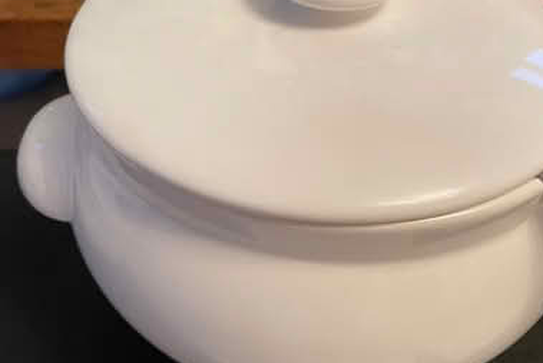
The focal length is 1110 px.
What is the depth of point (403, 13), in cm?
54.4
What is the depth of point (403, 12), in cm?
54.5
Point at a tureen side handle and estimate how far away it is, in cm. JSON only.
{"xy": [50, 159], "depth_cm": 57.5}
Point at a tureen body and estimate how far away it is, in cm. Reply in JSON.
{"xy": [320, 164], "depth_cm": 48.8}
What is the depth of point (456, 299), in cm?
51.0
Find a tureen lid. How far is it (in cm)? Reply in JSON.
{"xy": [328, 72], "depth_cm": 51.6}
